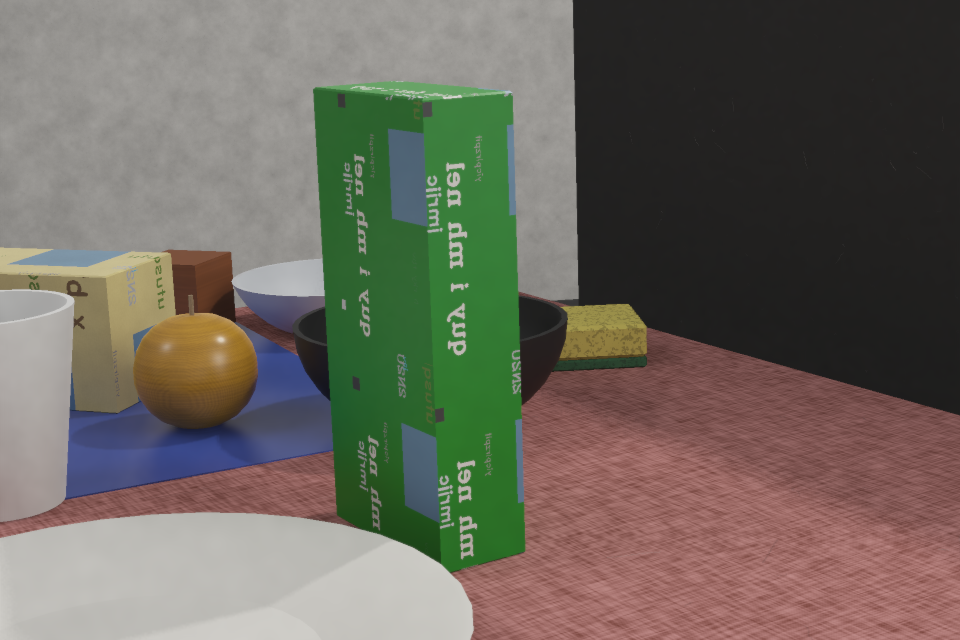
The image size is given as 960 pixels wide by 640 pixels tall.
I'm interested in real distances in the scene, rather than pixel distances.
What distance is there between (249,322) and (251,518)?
1.419ft

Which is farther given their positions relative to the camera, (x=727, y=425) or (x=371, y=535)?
(x=727, y=425)

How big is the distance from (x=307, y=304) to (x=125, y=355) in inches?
5.68

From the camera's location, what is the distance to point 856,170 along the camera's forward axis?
0.979m

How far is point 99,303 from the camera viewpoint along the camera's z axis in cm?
81.9

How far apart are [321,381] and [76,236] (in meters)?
3.482

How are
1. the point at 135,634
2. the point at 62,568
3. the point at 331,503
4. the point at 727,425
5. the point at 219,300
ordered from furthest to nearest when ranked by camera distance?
the point at 219,300 > the point at 727,425 > the point at 331,503 > the point at 62,568 > the point at 135,634

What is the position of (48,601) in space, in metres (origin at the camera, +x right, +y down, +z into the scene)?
(-0.156, 0.102, 0.573)

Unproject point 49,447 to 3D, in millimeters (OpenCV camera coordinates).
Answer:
(-184, 55, 678)

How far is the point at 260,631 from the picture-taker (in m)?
0.546

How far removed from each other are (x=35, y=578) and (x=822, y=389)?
431mm

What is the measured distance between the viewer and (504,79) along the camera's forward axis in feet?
13.696

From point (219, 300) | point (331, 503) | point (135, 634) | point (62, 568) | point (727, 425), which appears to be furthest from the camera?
point (219, 300)

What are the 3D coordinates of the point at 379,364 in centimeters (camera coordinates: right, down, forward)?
(-3.9, 1.7, 61.6)

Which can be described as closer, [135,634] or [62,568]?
[135,634]

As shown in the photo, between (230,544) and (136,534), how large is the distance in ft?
0.126

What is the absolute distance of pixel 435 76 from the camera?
4.146 metres

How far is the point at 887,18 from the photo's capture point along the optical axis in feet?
3.083

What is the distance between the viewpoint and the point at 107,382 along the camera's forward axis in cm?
82.8

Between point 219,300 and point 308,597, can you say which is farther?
point 219,300

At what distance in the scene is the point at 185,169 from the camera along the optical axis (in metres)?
4.100

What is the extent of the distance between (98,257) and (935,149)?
48.2 cm

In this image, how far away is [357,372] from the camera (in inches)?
24.89
